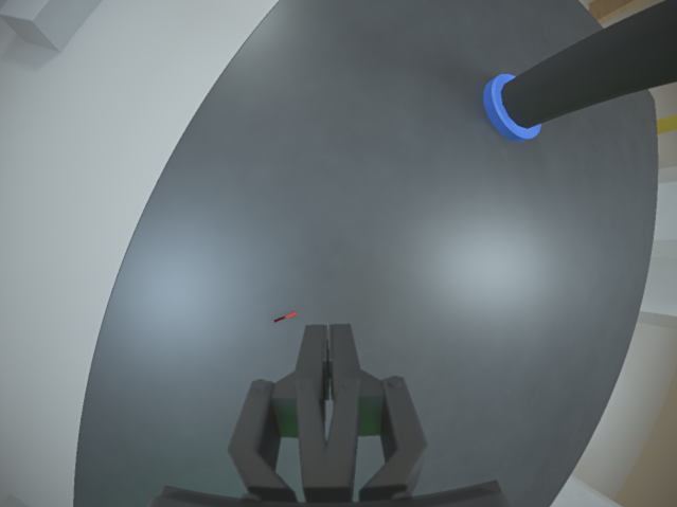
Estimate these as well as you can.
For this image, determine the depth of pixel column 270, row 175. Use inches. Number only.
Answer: 11
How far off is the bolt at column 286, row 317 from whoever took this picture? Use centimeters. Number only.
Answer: 28
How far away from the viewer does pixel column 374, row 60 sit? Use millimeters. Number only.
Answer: 303
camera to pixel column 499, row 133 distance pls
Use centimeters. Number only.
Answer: 34
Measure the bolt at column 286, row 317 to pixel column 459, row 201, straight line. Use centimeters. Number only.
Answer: 22
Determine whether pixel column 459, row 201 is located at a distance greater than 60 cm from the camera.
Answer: no
